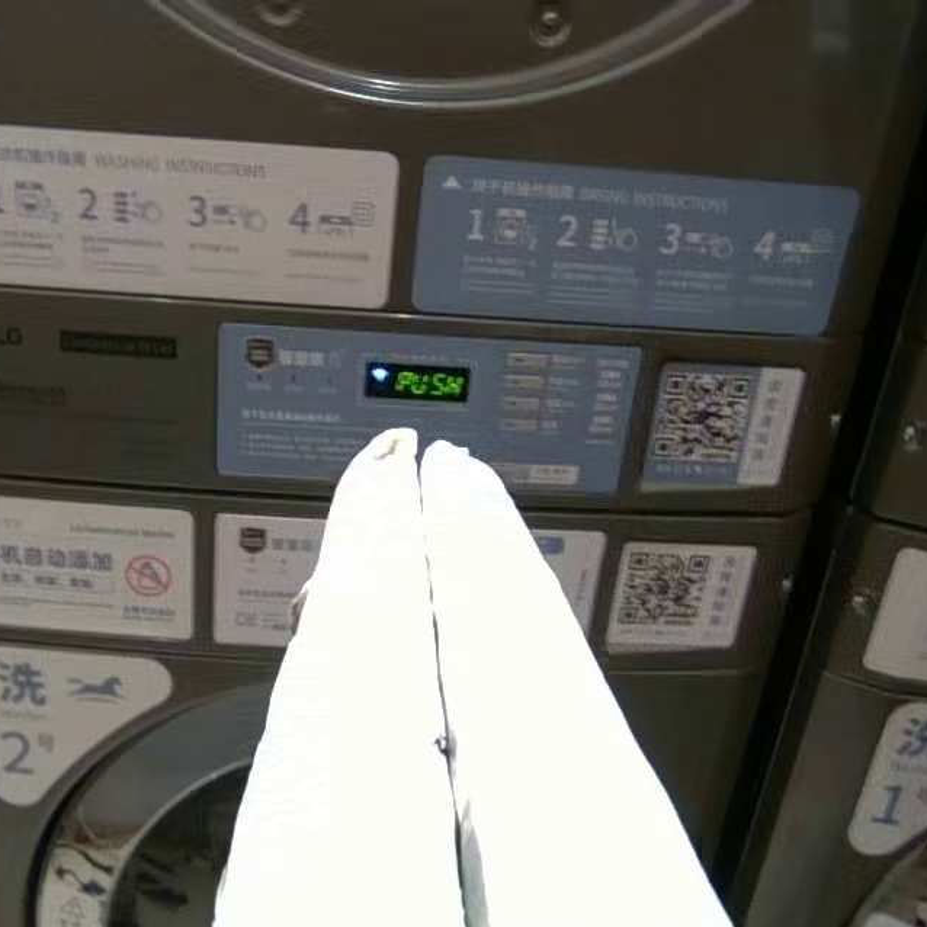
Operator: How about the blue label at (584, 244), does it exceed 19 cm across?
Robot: no
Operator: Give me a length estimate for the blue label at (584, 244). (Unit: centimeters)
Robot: Somewhere around 28.2 cm.
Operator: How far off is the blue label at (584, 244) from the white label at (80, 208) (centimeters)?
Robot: I'd say 31.6 cm.
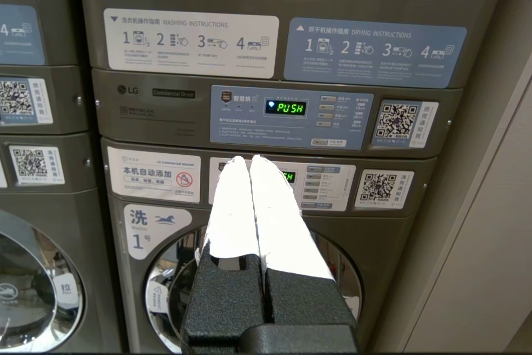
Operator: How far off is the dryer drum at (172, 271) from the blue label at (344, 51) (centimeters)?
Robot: I'd say 57.6 cm.
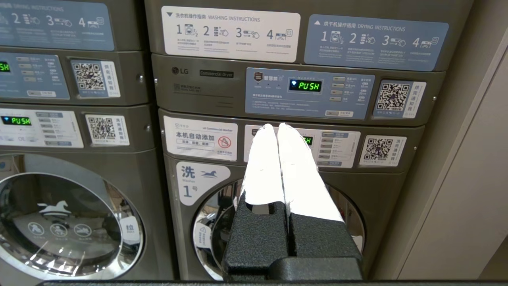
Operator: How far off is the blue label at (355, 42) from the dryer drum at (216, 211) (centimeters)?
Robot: I'd say 56.7 cm.
